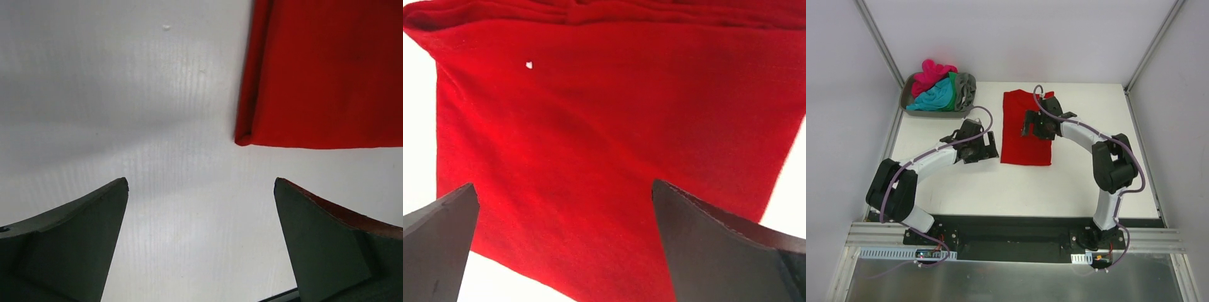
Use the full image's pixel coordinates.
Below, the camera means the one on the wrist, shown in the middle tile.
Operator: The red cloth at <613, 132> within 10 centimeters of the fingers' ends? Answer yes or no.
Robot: yes
